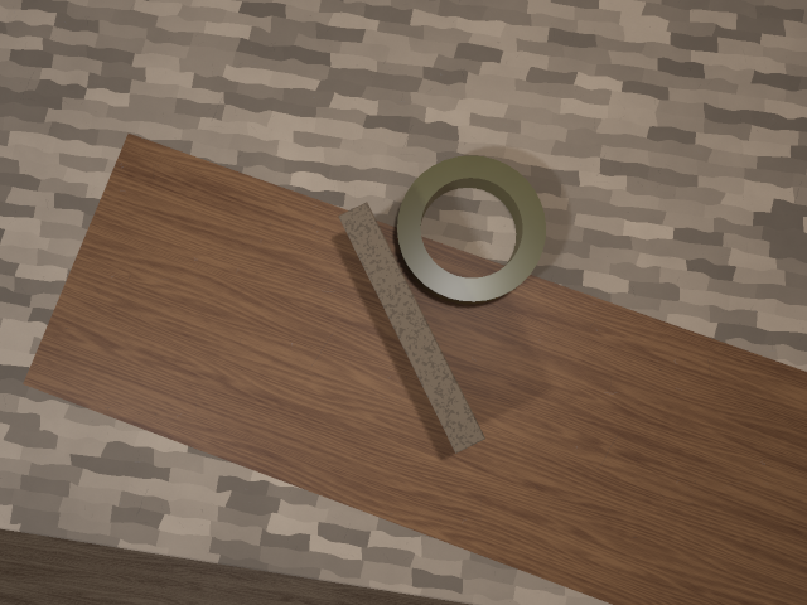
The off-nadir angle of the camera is 5°.
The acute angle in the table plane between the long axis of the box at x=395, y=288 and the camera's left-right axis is 64°.
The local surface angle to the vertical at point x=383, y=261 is 90°.
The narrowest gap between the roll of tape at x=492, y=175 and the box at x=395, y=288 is 0.8 centimetres.
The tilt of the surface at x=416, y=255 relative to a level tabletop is 0°.
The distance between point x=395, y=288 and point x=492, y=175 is 12.0 centimetres.
